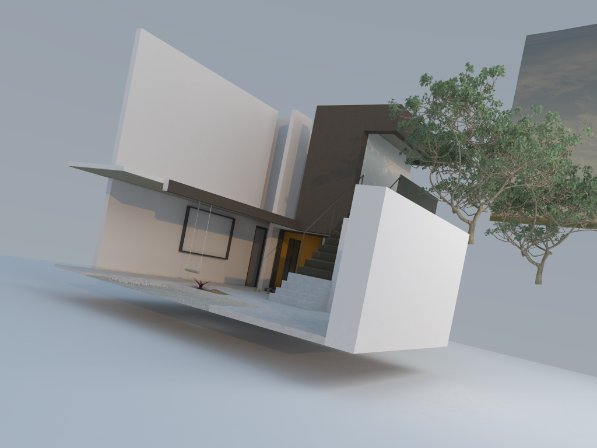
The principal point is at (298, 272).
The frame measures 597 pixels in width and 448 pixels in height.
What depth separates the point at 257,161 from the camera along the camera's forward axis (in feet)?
53.7

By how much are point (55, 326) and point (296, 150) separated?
1037 centimetres

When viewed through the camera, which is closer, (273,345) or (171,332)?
(171,332)

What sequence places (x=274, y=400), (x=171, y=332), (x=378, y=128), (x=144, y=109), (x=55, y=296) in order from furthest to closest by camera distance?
1. (x=378, y=128)
2. (x=144, y=109)
3. (x=55, y=296)
4. (x=171, y=332)
5. (x=274, y=400)

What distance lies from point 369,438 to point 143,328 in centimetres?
540

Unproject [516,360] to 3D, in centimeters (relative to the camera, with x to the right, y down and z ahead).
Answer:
(711, 287, 1680)

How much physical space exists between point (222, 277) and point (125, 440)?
1176 cm

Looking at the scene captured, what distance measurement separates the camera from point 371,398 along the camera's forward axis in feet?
24.6

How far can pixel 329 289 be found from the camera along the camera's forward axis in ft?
39.5

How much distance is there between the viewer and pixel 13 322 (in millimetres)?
7880

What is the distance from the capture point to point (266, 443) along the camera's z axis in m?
4.86

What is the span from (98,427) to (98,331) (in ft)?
14.2

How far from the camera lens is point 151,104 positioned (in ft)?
41.9

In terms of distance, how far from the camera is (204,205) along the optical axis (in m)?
14.8

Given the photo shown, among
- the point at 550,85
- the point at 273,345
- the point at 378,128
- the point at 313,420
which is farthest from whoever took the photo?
the point at 550,85

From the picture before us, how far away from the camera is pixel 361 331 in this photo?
7243 mm

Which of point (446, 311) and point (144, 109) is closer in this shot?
point (446, 311)

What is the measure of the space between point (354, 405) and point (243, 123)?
11.0m

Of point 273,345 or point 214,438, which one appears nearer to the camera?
point 214,438

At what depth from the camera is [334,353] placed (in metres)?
11.0

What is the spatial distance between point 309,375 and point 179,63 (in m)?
9.23

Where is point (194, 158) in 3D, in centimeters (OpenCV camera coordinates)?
(-287, -315, 1420)

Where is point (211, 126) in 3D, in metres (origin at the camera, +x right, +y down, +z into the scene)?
(-2.44, -4.13, 14.53)
